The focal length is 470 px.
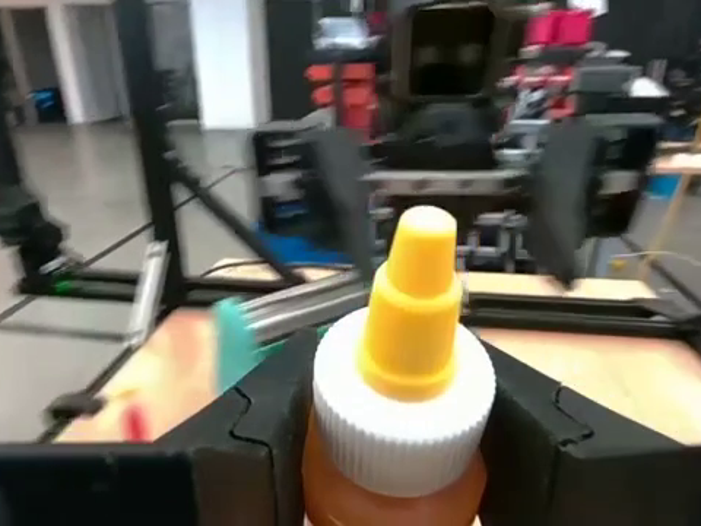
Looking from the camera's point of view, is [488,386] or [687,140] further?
[687,140]

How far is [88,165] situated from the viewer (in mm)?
5139

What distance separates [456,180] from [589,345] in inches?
20.03

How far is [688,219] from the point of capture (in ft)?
11.708

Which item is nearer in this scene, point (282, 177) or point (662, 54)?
point (282, 177)

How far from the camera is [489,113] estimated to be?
227 millimetres

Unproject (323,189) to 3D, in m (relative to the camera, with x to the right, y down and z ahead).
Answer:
(-0.012, -0.032, 0.203)

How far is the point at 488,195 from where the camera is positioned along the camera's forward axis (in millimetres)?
230

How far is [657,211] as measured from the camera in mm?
3683

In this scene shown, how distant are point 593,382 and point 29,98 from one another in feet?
23.125

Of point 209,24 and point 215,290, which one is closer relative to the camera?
point 215,290

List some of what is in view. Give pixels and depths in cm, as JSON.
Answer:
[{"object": "white cap", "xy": [400, 466], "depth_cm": 6.7}]

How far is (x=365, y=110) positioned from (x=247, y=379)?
2480mm

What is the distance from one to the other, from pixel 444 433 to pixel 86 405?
0.549 m

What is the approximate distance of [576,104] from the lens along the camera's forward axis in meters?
2.008

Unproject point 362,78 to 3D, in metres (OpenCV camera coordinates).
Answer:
(0.060, -0.937, 2.404)

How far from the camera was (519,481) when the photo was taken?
71 millimetres

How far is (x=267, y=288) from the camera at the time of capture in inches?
29.09
